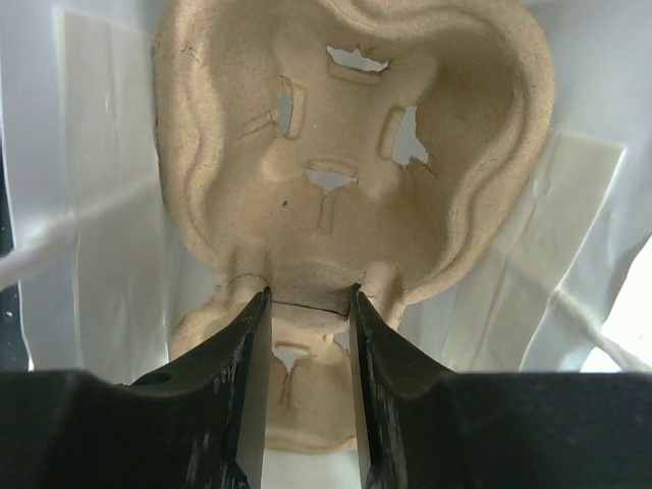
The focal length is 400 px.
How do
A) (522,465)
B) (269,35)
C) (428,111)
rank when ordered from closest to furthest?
(522,465)
(269,35)
(428,111)

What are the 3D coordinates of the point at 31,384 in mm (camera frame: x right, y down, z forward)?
(-25, 12, 33)

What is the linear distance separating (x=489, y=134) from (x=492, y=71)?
0.02m

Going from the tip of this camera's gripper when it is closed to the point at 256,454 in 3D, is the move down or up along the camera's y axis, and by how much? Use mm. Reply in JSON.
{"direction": "down", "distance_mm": 30}

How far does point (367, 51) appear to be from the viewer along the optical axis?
114 millimetres

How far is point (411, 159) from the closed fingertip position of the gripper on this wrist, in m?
0.07

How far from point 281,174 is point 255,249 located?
0.107 feet

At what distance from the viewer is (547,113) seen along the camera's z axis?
10.5cm

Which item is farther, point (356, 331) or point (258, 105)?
point (258, 105)

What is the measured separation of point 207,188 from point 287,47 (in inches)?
2.00

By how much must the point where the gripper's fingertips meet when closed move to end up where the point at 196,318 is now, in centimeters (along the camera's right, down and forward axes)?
(-4.4, 0.7, 0.2)

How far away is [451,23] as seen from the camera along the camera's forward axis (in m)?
0.10

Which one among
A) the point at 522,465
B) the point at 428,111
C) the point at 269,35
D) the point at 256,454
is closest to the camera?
the point at 522,465

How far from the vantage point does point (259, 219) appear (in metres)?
0.15

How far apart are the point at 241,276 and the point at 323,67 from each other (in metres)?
0.08

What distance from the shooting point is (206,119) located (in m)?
0.11

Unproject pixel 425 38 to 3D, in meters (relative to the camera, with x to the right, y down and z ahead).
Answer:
(0.025, -0.054, 0.104)

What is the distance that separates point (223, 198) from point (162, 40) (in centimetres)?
5.1

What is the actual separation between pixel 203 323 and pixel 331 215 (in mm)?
64

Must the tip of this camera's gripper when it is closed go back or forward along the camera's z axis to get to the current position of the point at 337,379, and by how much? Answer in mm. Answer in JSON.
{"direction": "forward", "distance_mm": 33}

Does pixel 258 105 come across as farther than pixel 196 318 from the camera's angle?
No

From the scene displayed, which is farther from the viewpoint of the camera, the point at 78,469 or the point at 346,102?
the point at 346,102

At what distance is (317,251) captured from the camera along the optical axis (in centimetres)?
14.2

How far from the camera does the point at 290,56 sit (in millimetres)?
128

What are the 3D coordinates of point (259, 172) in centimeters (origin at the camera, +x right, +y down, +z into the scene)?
(-2.6, -2.7, 14.8)

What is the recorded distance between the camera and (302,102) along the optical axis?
5.62 inches

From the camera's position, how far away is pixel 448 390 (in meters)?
0.03
